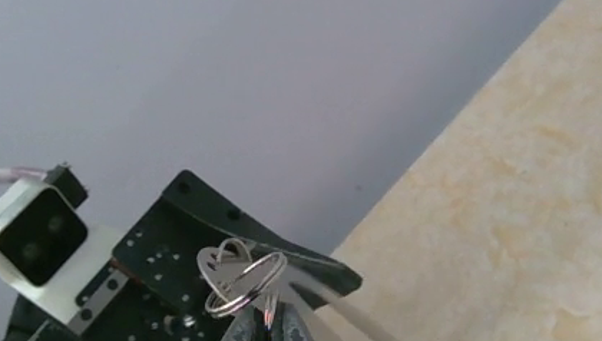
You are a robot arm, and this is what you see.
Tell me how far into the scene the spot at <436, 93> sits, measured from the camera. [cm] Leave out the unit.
79.3
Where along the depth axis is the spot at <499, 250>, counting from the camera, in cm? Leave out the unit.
57.0
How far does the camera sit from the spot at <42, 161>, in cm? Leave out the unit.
68.9
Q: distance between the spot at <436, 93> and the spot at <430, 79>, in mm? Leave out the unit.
21
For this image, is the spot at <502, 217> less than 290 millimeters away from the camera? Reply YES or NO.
NO
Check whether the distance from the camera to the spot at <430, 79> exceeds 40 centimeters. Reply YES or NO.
YES
